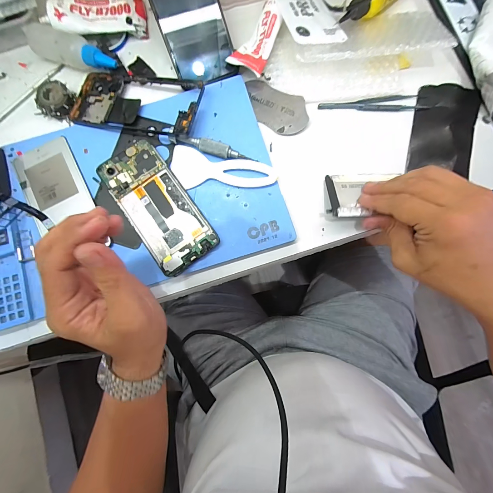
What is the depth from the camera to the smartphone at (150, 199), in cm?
29.5
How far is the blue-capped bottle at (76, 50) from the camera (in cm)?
32.1
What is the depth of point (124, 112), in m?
0.31
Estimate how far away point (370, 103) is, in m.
0.32
